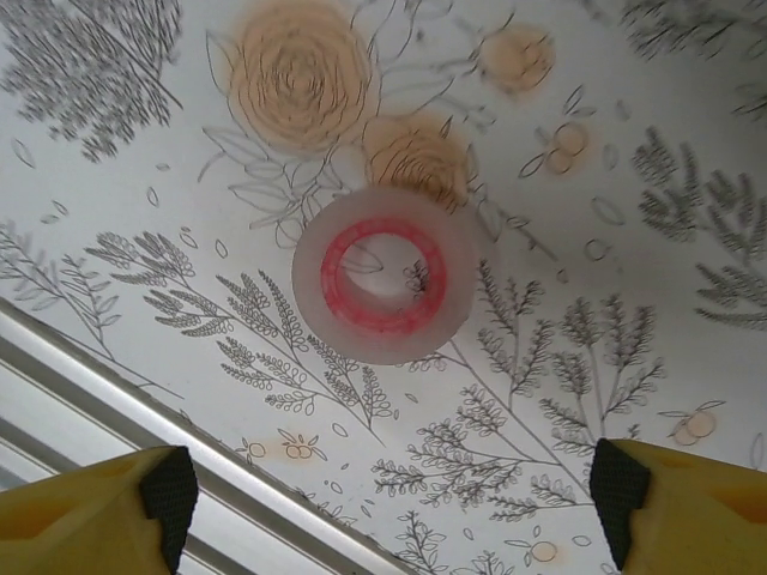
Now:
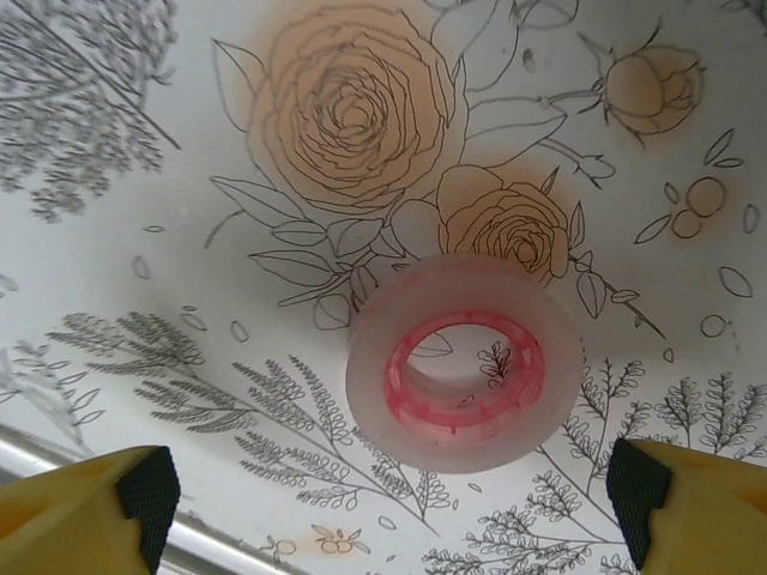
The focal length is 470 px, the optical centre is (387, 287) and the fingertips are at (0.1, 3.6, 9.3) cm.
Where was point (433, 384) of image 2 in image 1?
[368, 296]
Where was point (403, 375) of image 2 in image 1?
[339, 281]
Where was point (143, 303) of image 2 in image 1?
[153, 225]
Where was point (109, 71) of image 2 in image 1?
[139, 55]
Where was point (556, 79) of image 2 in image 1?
[442, 52]
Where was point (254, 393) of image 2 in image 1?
[232, 302]
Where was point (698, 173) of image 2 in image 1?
[560, 120]
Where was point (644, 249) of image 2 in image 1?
[527, 182]
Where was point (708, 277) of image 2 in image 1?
[584, 206]
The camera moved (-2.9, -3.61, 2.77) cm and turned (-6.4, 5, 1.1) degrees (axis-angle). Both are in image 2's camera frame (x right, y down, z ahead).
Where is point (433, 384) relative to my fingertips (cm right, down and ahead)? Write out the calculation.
Match in image 1: (368, 296)
Lens distortion: small
Corrected for the turn = (368, 296) rotated by (6.4, -5, -1.1) degrees = (326, 244)
Disparity in y = 244 − 384 = -140 px
Pixels from centre = 244 − 287 = -43 px
Depth = (focal length × move down − pixels from centre × move ahead) / disparity = (470 × (-3.61) − (-43) × 2.77) / (-140) = (-1696.7 − (-119.11)) / (-140) = -1577.59 / (-140) = 11.3 cm
Right of the camera = (x − centre x) × depth / focal length = (433 − 387) × 11.3 / 470 = 1.1 cm
Down from the camera = (y − centre y) × depth / focal length = (384 − 287) × 11.3 / 470 = 2.3 cm
From the fingertips = (right, down, depth) − fingertips = (1.1, 2.3, 11.3) − (0.1, 3.6, 9.3) = (1.0, -1.3, 2.0) cm
Would closing now pinch that exact spot? no
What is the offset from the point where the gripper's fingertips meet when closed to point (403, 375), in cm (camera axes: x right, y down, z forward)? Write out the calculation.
Match in image 1: (339, 281)
Lens distortion: small
Corrected for the turn = (339, 281) rotated by (6.4, -5, -1.1) degrees = (296, 229)
Disparity in y = 229 − 375 = -146 px
Pixels from centre = 229 − 287 = -58 px
Depth = (focal length × move down − pixels from centre × move ahead) / disparity = (470 × (-3.61) − (-58) × 2.77) / (-146) = (-1696.7 − (-160.66)) / (-146) = -1536.04 / (-146) = 10.5 cm
Right of the camera = (x − centre x) × depth / focal length = (403 − 387) × 10.5 / 470 = 0.4 cm
Down from the camera = (y − centre y) × depth / focal length = (375 − 287) × 10.5 / 470 = 2.0 cm
From the fingertips = (right, down, depth) − fingertips = (0.4, 2.0, 10.5) − (0.1, 3.6, 9.3) = (0.3, -1.6, 1.2) cm
Would closing now pinch that exact spot? no
